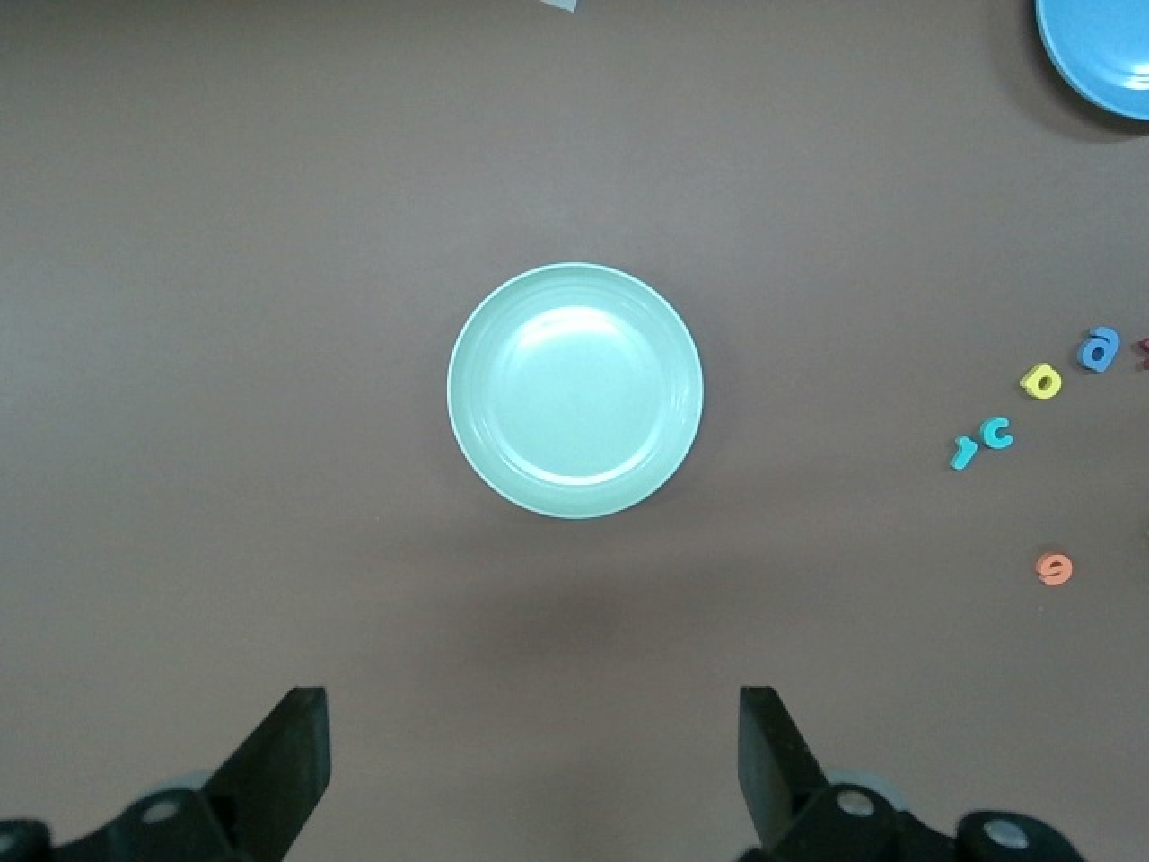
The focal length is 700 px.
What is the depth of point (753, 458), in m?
0.57
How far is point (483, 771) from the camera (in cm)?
60.4
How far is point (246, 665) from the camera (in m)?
0.59
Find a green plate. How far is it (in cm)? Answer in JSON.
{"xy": [577, 369], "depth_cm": 55.5}
